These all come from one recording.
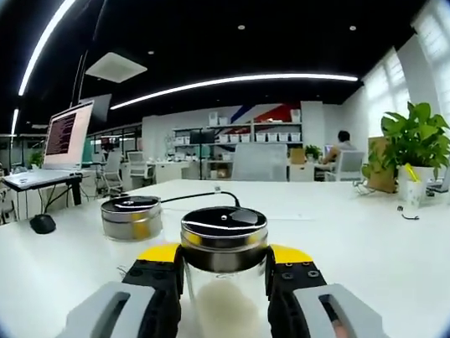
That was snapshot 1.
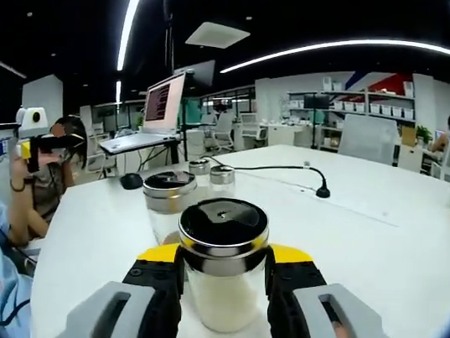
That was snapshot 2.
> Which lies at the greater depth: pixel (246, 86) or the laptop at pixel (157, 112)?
Pixel (246, 86)
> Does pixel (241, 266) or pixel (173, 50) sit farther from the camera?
Pixel (173, 50)
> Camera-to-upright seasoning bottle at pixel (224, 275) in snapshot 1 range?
0.3 feet
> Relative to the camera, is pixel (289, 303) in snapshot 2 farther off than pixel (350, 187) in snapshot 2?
No
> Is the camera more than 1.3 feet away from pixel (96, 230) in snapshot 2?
No
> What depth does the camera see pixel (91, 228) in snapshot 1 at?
1.0 feet
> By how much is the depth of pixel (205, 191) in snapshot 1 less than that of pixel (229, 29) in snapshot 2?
5.1 feet
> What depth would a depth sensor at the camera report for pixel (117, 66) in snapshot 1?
7.5 feet
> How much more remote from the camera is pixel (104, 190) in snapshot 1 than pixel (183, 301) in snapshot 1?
7.4 feet
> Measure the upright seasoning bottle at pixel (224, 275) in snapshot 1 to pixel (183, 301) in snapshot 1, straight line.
0.4 feet
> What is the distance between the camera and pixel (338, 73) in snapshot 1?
9.9 feet
